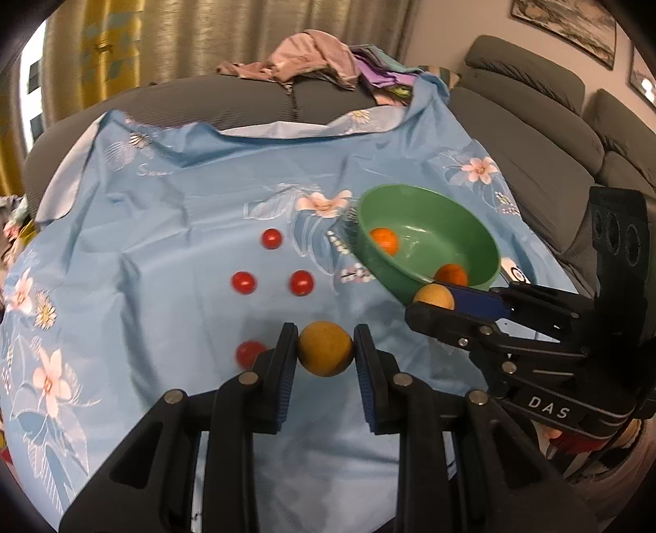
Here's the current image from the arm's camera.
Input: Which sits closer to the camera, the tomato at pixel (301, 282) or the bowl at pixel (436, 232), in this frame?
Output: the tomato
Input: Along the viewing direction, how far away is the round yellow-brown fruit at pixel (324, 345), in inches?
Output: 4.1 in
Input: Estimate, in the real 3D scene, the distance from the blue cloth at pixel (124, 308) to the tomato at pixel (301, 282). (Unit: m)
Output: 0.209 m
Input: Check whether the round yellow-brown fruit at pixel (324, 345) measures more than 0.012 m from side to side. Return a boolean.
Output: true
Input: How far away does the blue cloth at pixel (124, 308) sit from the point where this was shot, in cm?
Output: 20.4 cm
